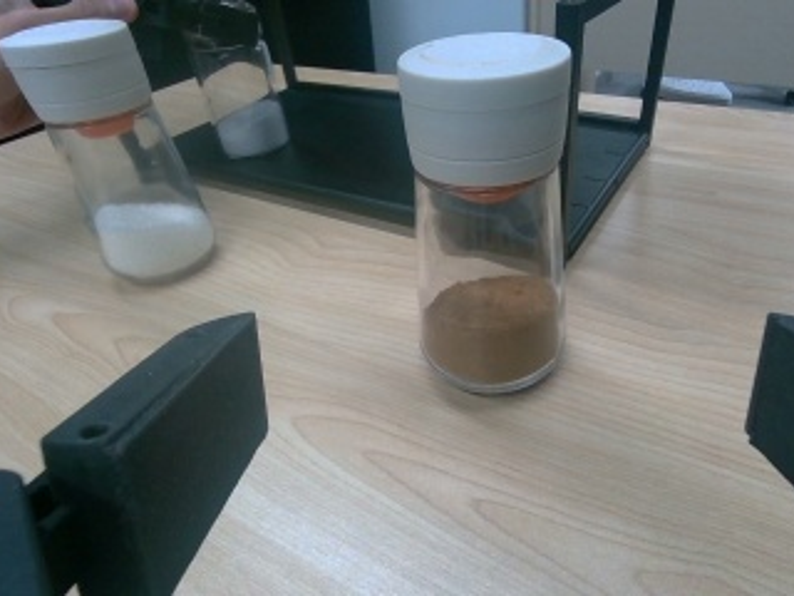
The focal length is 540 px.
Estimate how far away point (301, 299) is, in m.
0.27
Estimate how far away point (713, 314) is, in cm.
24.3
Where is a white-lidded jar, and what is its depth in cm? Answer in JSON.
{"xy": [73, 60], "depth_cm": 21.9}
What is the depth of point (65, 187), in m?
0.41
